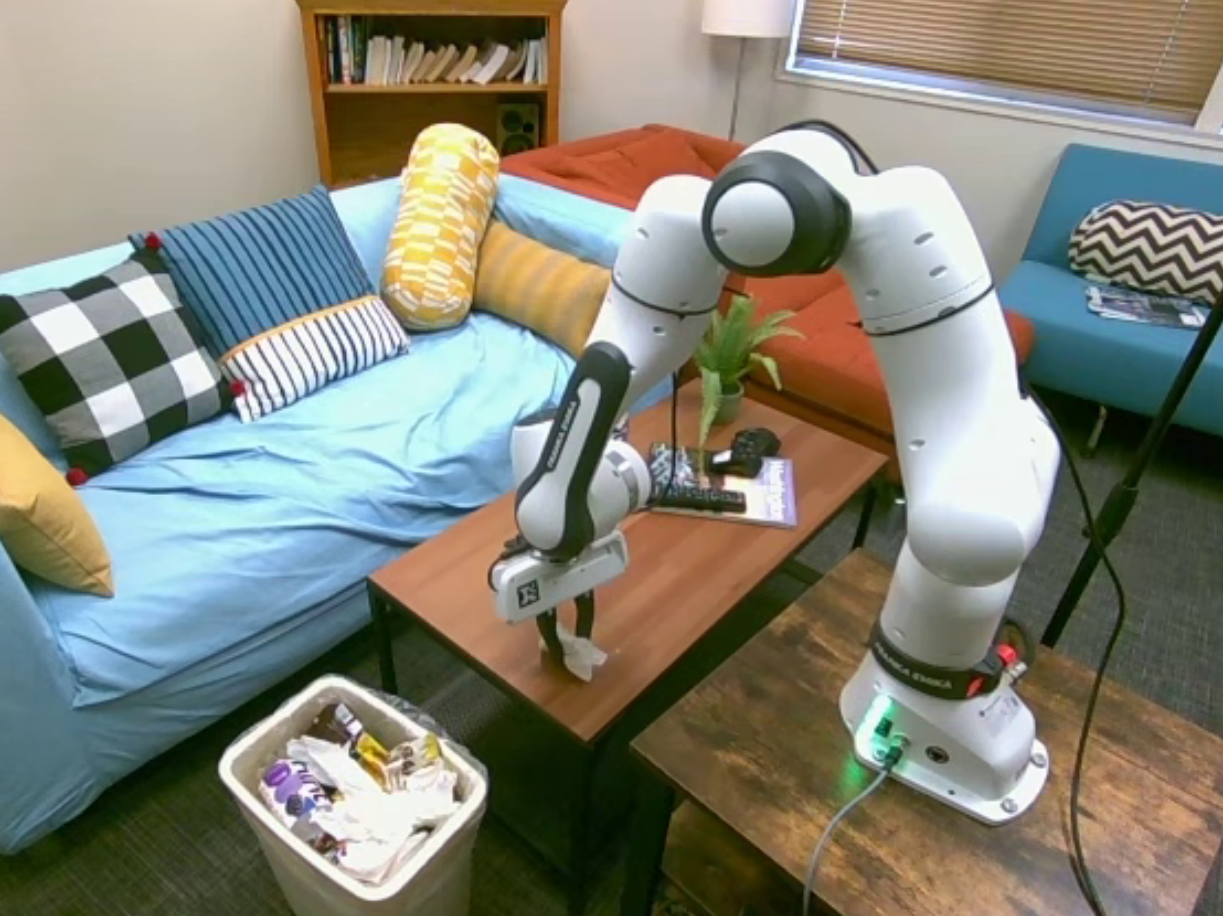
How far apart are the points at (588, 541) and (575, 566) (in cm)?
19.6
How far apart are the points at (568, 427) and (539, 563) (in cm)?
25.3
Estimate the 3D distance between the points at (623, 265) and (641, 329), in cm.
6.9
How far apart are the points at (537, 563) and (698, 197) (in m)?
0.492
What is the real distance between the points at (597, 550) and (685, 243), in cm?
46.3
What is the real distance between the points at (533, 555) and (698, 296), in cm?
40.6
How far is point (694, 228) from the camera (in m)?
0.819
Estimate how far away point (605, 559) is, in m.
1.168
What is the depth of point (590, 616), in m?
1.186
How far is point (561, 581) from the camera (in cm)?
113.3
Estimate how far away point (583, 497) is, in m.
0.929
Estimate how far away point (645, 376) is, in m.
0.881
